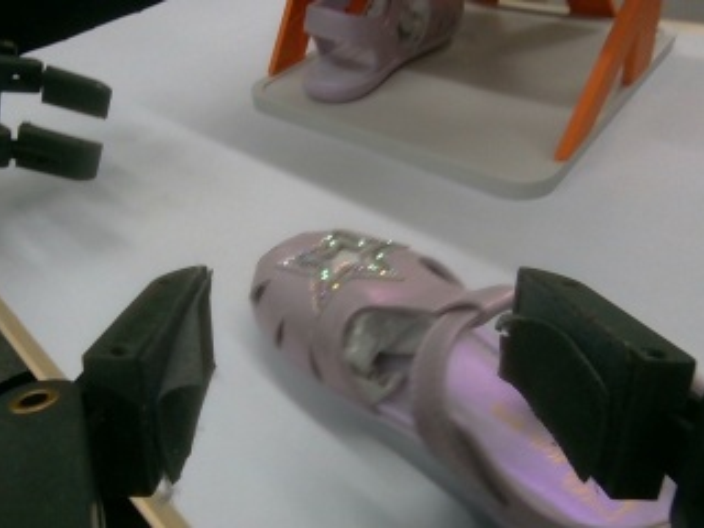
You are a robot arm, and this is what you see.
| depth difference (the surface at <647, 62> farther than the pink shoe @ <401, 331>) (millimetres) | 179 |
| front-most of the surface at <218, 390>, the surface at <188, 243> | surface at <218, 390> |
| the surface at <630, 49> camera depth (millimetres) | 301 |
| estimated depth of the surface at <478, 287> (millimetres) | 233 |
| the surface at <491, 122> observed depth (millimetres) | 321 |
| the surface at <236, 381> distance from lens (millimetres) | 203 |
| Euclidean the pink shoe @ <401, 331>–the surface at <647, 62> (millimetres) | 302 |
